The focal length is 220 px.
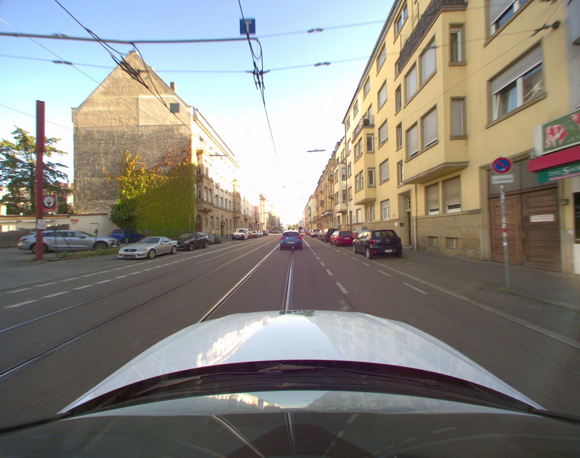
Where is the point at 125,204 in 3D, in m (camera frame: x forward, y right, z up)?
(26.45, -20.60, 2.74)

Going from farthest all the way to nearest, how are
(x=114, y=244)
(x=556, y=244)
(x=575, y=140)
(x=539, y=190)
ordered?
(x=114, y=244), (x=539, y=190), (x=556, y=244), (x=575, y=140)

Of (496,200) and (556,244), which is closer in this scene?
(556,244)

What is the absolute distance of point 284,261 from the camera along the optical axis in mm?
10305

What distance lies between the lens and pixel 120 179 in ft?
87.4

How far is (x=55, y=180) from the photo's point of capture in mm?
38309

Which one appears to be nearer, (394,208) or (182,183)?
(394,208)

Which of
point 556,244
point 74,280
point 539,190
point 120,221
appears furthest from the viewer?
point 120,221

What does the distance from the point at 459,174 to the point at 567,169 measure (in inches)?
198

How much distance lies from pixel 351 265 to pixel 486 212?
564 cm

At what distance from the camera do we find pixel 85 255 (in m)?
12.8

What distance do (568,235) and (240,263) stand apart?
11.0 meters

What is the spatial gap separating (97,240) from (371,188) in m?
21.9

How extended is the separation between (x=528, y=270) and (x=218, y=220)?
35269mm

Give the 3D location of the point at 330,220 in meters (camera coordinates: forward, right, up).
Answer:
(42.86, 7.15, 1.44)

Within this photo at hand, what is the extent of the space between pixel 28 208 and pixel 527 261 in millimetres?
55667

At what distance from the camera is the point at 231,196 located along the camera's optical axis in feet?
141

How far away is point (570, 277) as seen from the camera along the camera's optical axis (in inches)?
222

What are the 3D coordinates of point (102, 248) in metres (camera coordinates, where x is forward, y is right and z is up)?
(15.30, -13.54, -1.47)

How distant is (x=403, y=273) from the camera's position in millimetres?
7536

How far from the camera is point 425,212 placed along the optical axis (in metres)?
12.5

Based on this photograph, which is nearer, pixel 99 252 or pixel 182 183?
pixel 99 252

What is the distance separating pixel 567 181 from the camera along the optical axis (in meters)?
5.97
